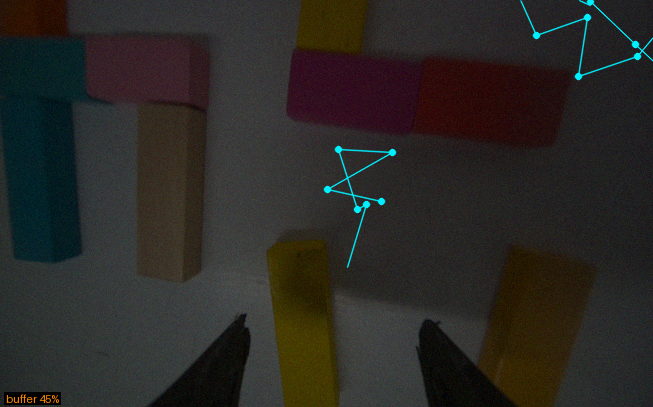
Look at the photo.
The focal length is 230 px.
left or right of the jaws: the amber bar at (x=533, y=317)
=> right
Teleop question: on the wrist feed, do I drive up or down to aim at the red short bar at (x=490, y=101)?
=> up
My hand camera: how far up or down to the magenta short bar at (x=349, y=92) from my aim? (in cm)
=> 8.3 up
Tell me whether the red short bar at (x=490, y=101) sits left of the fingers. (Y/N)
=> N
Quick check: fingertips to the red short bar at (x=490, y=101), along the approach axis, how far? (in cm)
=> 4.6
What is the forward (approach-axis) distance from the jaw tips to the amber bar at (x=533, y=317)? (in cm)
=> 1.2
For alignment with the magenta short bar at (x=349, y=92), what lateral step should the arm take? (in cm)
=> 0.5 right
